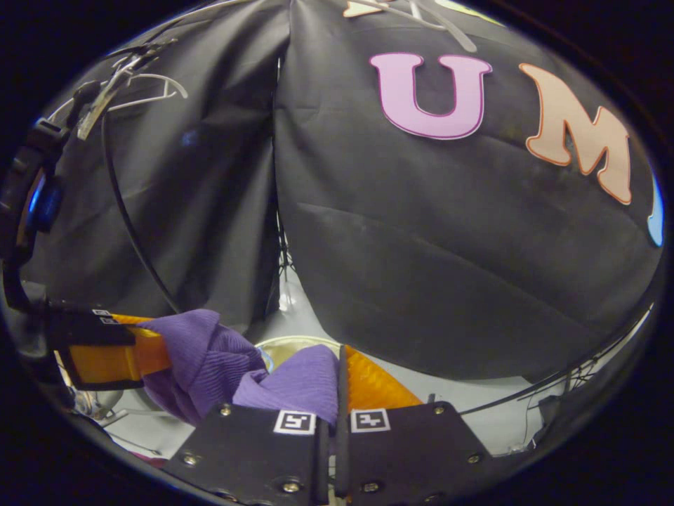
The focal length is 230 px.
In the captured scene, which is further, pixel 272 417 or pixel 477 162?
pixel 477 162

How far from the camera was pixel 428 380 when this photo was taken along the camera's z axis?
2.677ft

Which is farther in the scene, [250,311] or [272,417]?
[250,311]

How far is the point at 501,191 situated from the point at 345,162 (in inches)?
16.14

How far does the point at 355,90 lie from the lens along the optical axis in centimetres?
44.1

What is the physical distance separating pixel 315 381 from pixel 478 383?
3.703 ft

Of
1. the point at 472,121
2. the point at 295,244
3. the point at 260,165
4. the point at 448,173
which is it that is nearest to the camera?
the point at 472,121

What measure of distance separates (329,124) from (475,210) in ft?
1.51

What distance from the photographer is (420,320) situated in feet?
2.27

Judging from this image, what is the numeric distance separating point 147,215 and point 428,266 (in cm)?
82.2

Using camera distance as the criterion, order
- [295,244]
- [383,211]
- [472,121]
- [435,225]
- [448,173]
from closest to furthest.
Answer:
[472,121] → [448,173] → [435,225] → [383,211] → [295,244]

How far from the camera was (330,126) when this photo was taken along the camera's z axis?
539 millimetres

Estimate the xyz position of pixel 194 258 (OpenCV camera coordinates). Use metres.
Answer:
(-0.502, 0.021, 0.672)

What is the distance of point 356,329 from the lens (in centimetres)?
91.8

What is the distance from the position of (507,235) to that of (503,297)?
8.04 inches

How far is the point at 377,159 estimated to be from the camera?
521 mm

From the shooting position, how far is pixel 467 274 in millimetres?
515

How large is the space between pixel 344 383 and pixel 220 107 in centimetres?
73.9

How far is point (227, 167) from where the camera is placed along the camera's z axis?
586mm

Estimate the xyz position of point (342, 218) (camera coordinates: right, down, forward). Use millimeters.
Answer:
(16, -119, 669)

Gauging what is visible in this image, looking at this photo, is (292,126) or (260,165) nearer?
(292,126)

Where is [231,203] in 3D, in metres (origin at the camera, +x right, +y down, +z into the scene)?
(-0.346, -0.187, 0.662)

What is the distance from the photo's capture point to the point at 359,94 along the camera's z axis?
1.455ft
